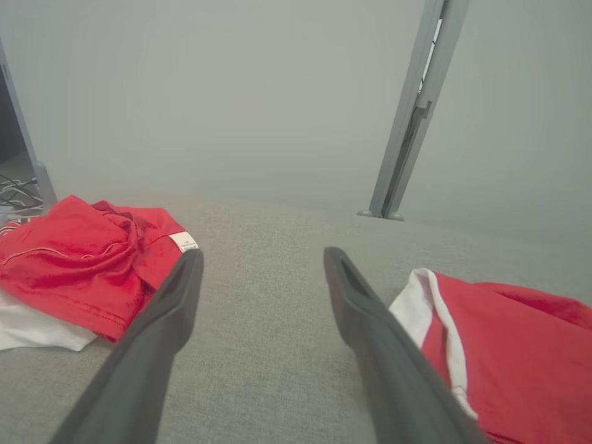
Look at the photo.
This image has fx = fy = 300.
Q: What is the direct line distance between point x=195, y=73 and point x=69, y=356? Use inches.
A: roughly 24.7 in
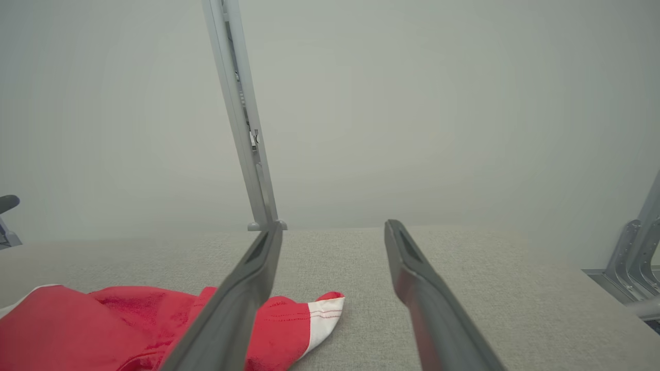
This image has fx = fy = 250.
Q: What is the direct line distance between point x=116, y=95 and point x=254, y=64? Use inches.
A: roughly 14.7 in
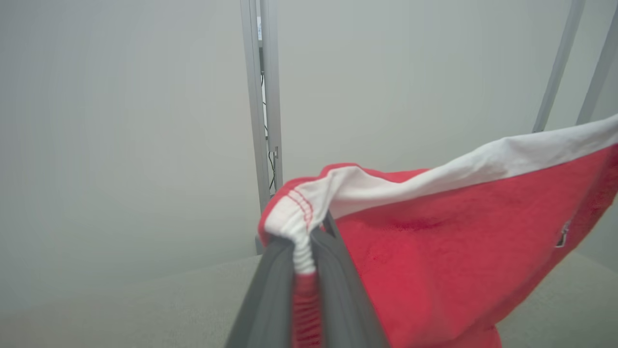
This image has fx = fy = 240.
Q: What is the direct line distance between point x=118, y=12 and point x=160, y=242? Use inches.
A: roughly 20.9 in
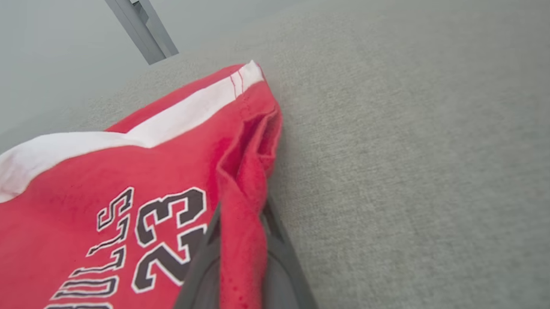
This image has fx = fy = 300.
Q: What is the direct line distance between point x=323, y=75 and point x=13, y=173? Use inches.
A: roughly 7.5 in
